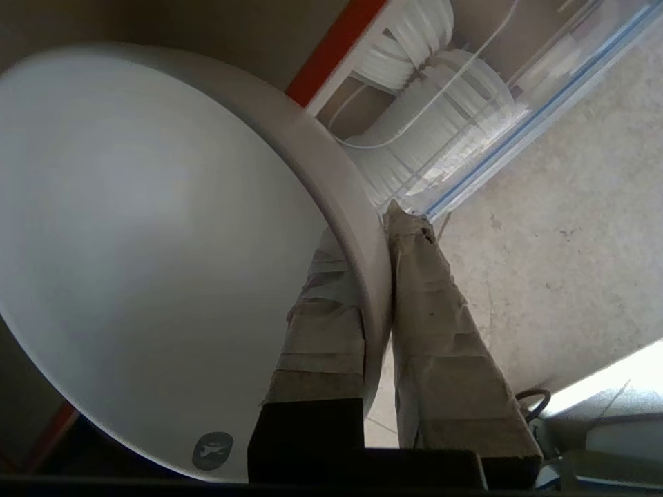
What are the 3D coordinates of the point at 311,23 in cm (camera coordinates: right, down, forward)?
(-0.7, -7.8, 15.4)

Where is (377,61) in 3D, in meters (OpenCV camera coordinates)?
(0.036, -0.147, 0.345)

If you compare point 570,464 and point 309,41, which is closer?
point 309,41

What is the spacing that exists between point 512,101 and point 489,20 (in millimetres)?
73

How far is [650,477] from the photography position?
18.48 inches

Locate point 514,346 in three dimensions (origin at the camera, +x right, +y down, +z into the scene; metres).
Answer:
(0.292, 0.157, 0.696)

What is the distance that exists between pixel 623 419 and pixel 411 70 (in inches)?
25.04

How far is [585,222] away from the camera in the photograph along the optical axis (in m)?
0.60

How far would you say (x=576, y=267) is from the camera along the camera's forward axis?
62.1cm

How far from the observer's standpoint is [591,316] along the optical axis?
0.63 m

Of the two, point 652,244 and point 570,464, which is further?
point 652,244

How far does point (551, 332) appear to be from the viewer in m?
0.67

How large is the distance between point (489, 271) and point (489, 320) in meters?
0.09

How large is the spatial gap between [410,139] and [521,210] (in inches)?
13.53

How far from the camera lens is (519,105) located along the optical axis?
12.22 inches

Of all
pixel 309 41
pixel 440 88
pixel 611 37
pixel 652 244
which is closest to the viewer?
pixel 309 41

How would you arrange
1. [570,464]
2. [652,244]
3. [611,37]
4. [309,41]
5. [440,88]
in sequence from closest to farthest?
[309,41], [611,37], [440,88], [570,464], [652,244]

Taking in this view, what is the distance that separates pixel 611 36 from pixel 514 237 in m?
0.40

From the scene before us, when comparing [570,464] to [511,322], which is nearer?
[570,464]

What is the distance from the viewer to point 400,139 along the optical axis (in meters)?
0.36

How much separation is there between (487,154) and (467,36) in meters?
0.10

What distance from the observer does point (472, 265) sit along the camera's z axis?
68.2cm

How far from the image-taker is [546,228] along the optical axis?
2.038 feet
